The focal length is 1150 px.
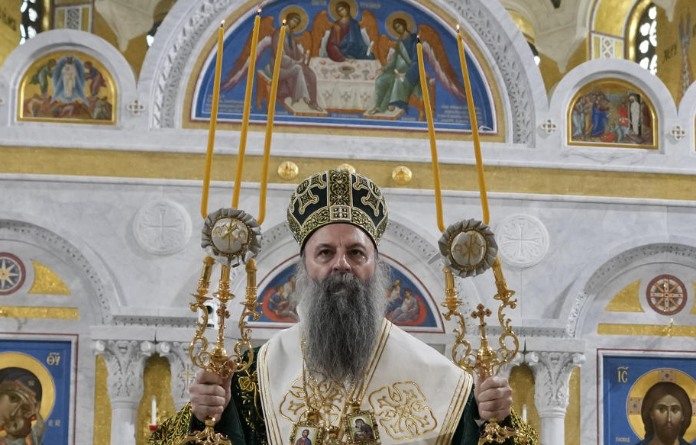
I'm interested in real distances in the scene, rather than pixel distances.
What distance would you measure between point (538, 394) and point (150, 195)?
13.2ft

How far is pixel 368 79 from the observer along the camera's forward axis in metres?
11.3

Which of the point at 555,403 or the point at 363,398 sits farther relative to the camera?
the point at 555,403

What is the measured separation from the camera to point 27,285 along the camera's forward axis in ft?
34.7

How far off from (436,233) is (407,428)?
22.3 feet

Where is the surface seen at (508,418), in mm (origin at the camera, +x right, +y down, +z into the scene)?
(519, 635, 3714)

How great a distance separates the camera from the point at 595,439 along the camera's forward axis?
10.8m

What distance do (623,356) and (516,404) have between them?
1208 mm

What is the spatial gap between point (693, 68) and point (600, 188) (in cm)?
247

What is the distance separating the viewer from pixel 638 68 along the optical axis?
445 inches

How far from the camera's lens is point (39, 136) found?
10639 mm

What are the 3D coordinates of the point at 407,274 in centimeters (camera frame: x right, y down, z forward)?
(57, 49, 1092)

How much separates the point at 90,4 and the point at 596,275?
22.3ft

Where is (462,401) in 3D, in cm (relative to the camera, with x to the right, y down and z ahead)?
(41, 64, 411)

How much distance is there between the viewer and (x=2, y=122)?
10630mm

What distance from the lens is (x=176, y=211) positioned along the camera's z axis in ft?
34.8

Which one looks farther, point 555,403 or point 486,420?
point 555,403

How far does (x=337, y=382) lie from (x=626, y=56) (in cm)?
1081

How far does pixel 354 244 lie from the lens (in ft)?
13.6

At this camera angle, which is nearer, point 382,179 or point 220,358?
point 220,358

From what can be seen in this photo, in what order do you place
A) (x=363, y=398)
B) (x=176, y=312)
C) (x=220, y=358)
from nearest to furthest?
(x=220, y=358)
(x=363, y=398)
(x=176, y=312)

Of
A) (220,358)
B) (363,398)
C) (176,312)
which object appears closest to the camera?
(220,358)

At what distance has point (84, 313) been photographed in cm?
1055
